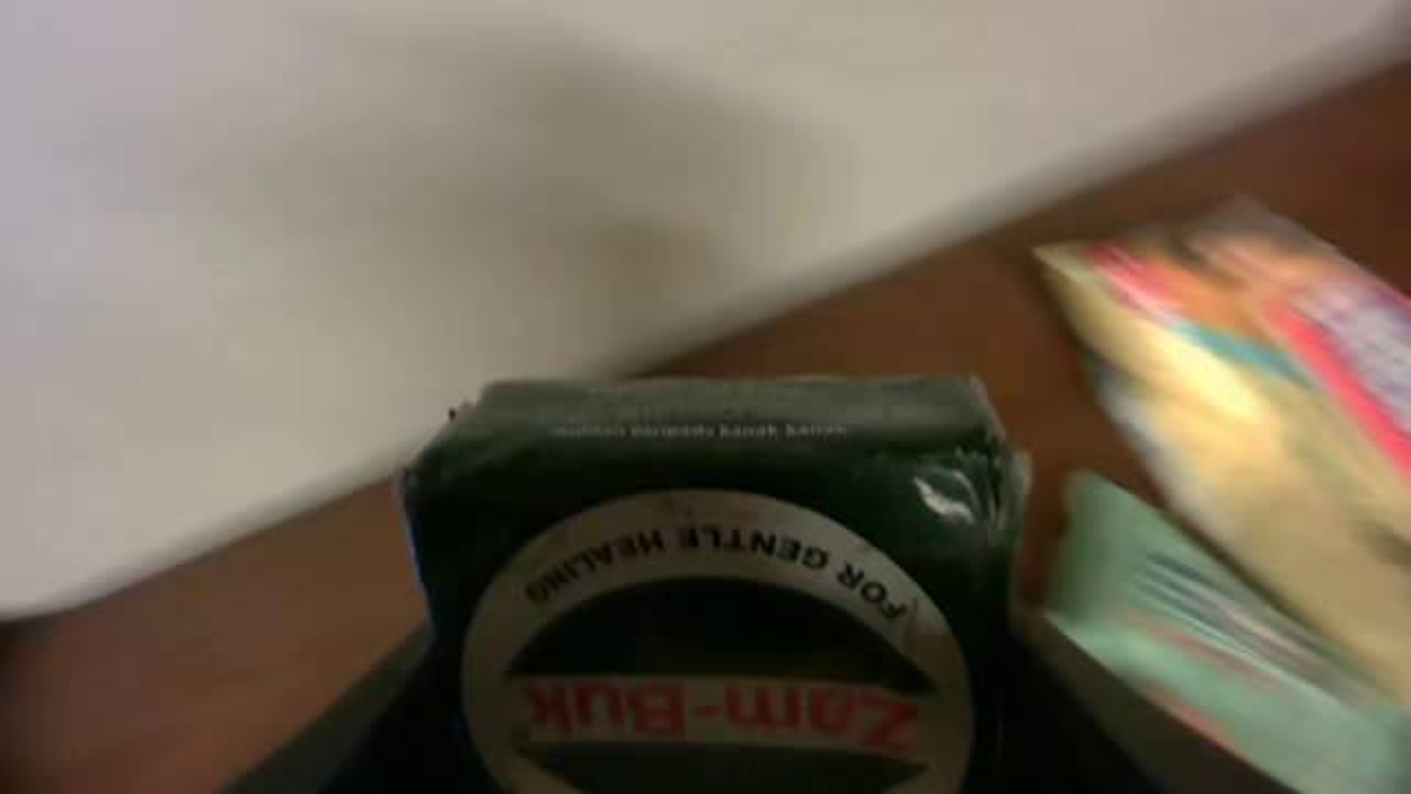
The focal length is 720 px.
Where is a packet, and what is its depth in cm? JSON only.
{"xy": [717, 548], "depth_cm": 6.9}
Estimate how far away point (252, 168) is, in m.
0.172
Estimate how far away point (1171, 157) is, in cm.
38.8
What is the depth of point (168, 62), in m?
0.147
